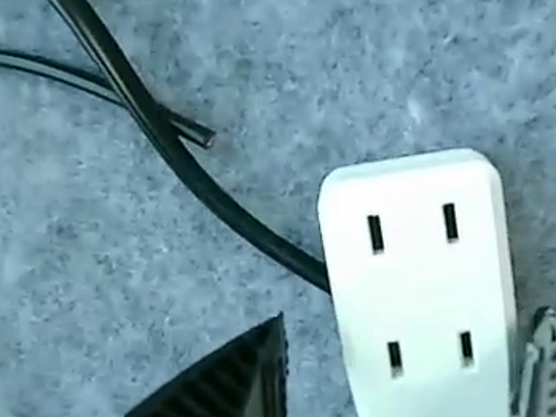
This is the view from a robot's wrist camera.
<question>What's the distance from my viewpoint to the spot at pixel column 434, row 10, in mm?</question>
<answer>Approximately 121mm.</answer>
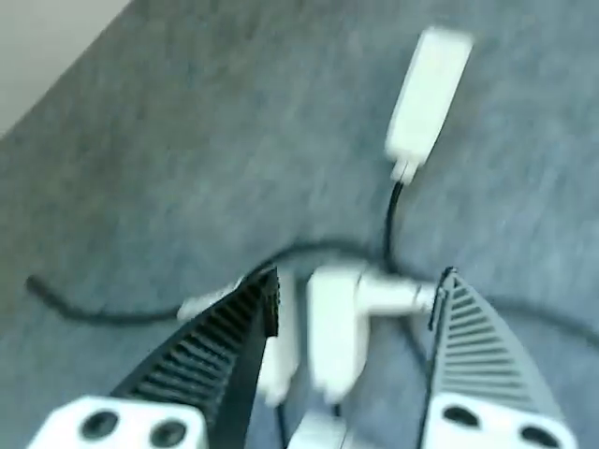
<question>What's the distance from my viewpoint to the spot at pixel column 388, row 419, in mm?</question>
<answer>Approximately 202mm.</answer>
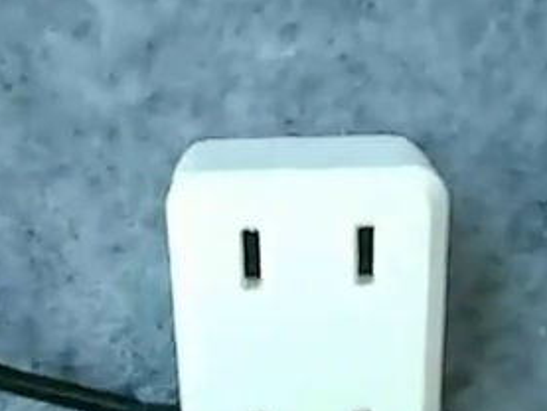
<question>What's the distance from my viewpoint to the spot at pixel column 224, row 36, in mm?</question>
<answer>Approximately 102mm.</answer>
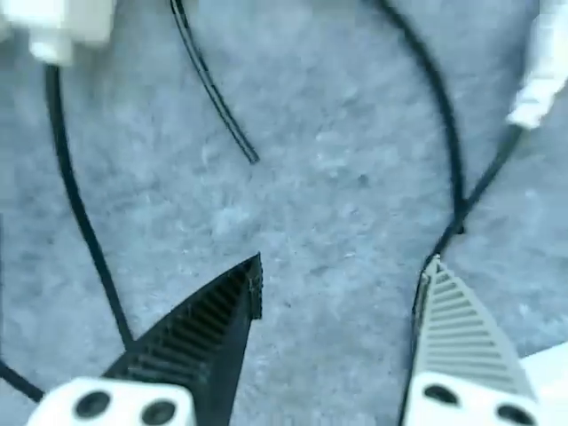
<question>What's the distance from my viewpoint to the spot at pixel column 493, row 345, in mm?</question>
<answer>Approximately 87mm.</answer>
